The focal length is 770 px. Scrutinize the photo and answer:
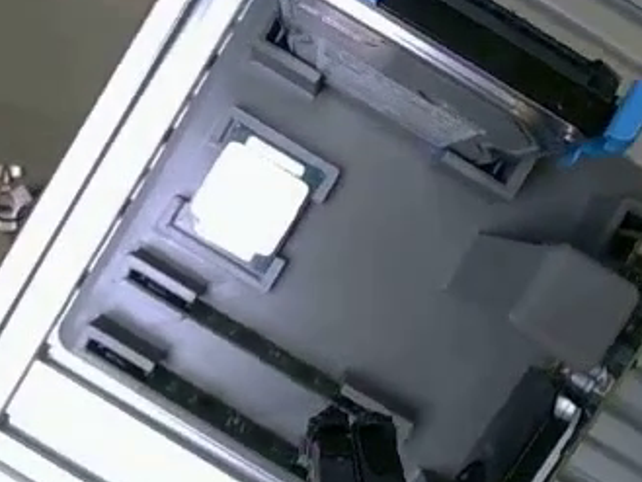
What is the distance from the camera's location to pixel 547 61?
205 millimetres

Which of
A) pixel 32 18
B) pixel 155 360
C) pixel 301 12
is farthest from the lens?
pixel 32 18

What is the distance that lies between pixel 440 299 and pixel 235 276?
9.4 centimetres

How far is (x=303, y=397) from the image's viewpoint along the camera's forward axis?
1.166 ft

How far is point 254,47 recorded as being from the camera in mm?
315

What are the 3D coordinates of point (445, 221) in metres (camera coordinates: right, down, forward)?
(0.057, -0.009, 0.354)

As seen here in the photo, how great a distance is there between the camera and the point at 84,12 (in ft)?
3.856

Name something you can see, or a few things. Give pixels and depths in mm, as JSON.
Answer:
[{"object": "ram", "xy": [246, 344], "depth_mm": 341}, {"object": "square processor", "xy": [250, 198], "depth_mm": 338}, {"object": "hard drive", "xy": [420, 73], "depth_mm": 222}]

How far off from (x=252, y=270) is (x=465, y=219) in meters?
0.099

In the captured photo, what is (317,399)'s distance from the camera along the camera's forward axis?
0.355 m

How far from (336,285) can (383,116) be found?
0.080 metres

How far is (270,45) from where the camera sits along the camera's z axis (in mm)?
313

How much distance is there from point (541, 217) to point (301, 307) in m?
0.117

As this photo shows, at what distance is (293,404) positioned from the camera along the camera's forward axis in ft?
1.167

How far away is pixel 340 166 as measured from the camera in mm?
352

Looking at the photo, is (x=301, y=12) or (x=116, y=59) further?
(x=116, y=59)

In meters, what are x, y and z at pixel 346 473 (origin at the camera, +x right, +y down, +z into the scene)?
(0.004, 0.040, 0.132)
